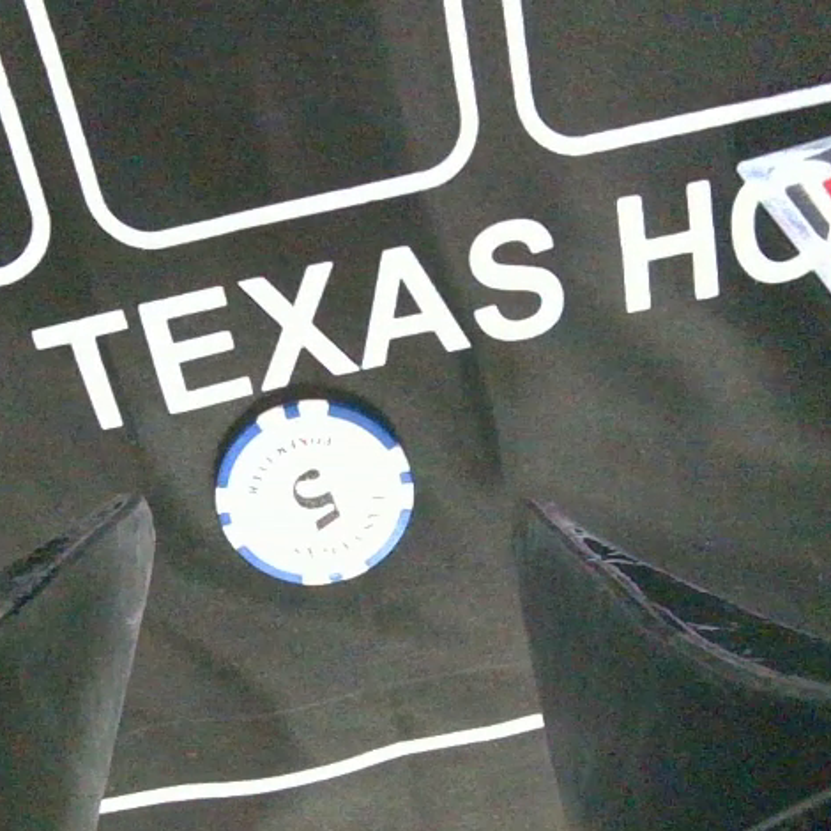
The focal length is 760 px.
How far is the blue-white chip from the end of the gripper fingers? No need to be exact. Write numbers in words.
One centimetre.

